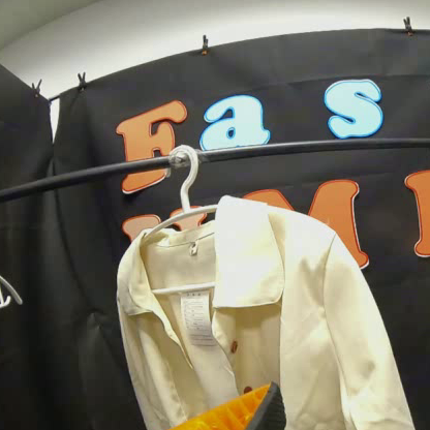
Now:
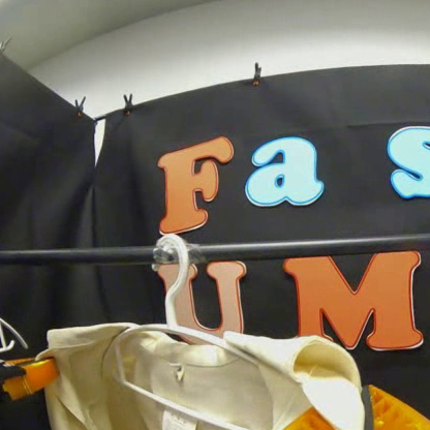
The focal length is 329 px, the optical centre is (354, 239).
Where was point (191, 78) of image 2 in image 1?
[143, 50]
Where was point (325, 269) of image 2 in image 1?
[276, 202]
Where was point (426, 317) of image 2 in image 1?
[368, 240]
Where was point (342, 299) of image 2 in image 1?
hidden
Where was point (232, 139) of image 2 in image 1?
[184, 101]
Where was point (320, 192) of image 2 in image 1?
[267, 139]
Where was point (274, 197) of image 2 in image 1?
[227, 147]
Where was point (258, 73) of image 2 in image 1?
[206, 44]
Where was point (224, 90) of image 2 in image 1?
[175, 60]
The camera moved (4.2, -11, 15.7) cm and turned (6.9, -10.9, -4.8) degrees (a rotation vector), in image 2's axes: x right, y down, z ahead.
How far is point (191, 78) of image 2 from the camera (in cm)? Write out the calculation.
Same point in image 1: (143, 50)
Lens distortion: too large to triangulate
Depth by eye ≈ 110.7 cm
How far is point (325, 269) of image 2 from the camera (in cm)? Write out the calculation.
Same point in image 1: (276, 202)
Lens distortion: too large to triangulate
Depth by eye ≈ 94.3 cm
